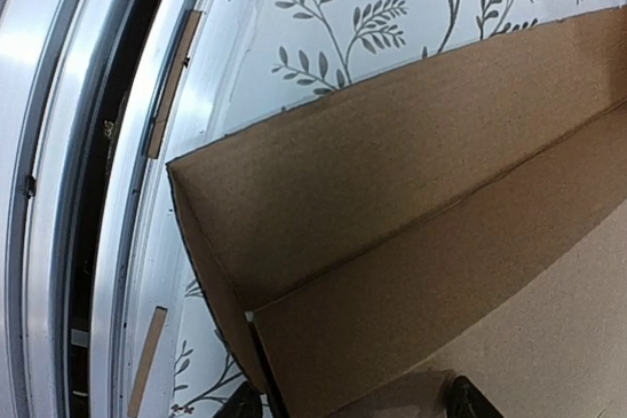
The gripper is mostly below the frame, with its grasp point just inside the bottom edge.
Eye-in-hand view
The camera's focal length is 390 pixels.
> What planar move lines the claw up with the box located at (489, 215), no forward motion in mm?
Right: 49 millimeters, up: 24 millimeters
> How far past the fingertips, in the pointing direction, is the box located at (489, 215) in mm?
57 millimeters
